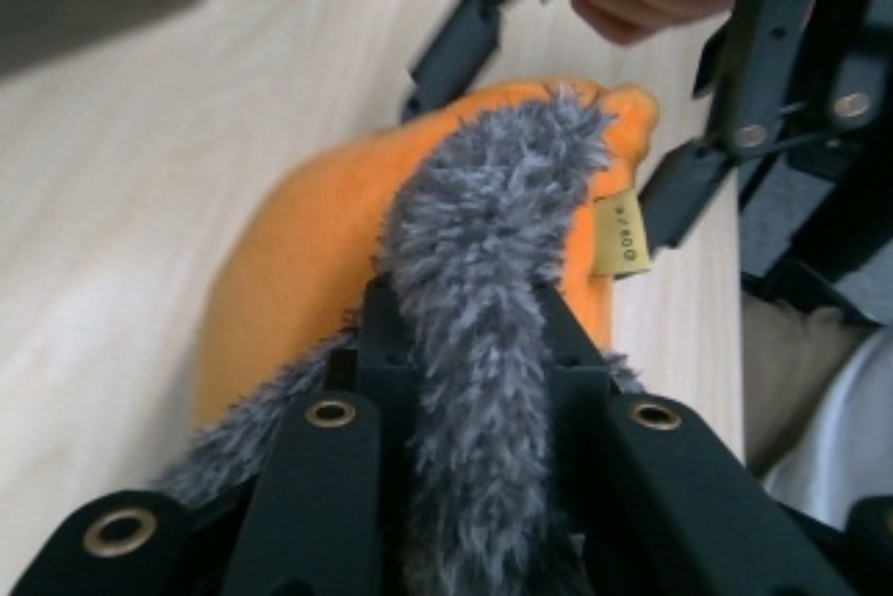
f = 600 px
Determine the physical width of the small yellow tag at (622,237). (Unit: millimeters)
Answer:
roughly 10 mm
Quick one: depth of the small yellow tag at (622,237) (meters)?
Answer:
roughly 0.127 m
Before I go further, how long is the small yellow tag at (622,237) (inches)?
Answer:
roughly 0.7 in
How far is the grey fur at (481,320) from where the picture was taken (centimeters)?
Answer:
roughly 7.8 cm
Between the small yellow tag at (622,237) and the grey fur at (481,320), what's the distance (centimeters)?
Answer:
roughly 6.3 cm
